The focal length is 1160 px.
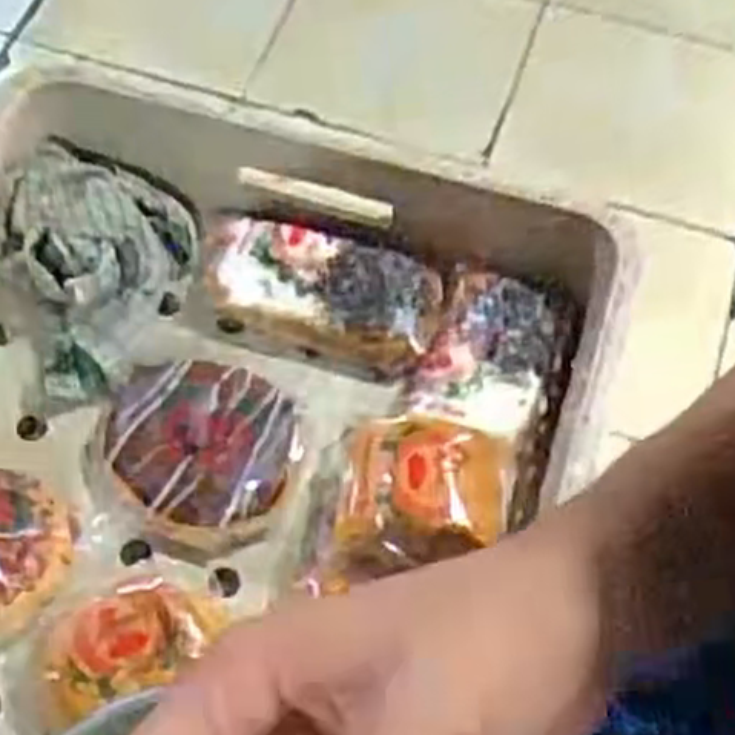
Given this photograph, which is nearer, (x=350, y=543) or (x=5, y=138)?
(x=350, y=543)

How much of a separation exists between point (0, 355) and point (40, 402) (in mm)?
50

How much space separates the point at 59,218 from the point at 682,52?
1.59 metres

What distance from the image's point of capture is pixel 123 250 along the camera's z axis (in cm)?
73.2

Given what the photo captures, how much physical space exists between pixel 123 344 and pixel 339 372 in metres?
0.14

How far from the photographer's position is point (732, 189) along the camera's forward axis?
2.22 m

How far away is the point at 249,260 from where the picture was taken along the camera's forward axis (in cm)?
75.4

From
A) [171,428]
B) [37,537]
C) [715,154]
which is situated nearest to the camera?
[37,537]

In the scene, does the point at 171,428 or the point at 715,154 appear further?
the point at 715,154

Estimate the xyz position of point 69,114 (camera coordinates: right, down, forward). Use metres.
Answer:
(-0.191, -0.162, 0.750)

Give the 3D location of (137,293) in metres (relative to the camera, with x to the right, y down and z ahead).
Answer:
(-0.145, -0.047, 0.730)

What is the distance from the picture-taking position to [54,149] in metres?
0.76

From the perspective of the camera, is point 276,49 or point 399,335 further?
point 276,49

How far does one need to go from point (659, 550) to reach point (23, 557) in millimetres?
403

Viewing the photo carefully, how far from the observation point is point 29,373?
706mm

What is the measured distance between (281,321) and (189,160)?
0.13 metres

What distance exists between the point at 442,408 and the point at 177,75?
134.7cm

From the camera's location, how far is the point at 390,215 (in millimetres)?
770

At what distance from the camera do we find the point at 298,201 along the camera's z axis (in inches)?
30.91

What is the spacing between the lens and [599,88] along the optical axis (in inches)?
80.62

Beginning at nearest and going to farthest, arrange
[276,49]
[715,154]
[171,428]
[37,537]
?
[37,537] < [171,428] < [276,49] < [715,154]

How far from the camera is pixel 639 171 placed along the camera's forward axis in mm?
2114

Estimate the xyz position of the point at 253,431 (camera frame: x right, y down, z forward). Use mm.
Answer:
(-68, 38, 687)
